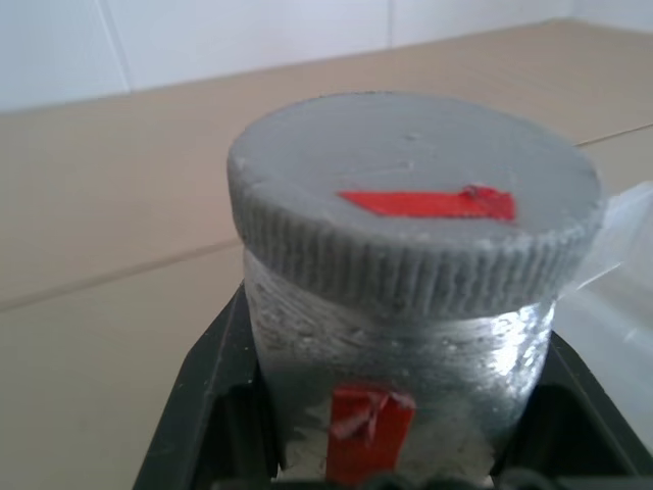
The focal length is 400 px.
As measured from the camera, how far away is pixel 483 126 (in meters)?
0.064

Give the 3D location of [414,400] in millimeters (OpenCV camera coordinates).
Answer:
(12, 21, 55)

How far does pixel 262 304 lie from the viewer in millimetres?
57

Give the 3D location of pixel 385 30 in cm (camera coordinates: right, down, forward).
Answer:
(9.4, -35.2, 65.1)

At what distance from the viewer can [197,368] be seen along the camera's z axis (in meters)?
0.062

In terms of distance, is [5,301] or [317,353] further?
[5,301]

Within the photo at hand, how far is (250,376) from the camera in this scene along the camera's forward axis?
0.060 meters

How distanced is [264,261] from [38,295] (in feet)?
0.774

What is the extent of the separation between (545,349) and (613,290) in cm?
17.7

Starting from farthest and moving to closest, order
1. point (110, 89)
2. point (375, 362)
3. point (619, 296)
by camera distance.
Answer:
point (110, 89) > point (619, 296) > point (375, 362)

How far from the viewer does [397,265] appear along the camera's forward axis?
0.049 meters

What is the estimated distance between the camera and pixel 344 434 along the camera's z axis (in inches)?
2.29

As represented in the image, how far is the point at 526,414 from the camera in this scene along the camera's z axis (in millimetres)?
63

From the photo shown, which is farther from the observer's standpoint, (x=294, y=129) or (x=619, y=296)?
(x=619, y=296)

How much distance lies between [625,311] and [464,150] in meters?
0.184

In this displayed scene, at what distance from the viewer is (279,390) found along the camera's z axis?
2.37 inches

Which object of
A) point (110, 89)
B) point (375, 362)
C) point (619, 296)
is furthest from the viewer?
point (110, 89)

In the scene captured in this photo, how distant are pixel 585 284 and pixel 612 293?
13 mm

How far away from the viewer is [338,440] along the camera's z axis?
5.9 centimetres

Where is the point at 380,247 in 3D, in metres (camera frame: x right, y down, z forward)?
(0.006, 0.000, 0.048)

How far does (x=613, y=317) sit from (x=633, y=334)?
0.033 ft

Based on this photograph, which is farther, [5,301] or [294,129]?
[5,301]
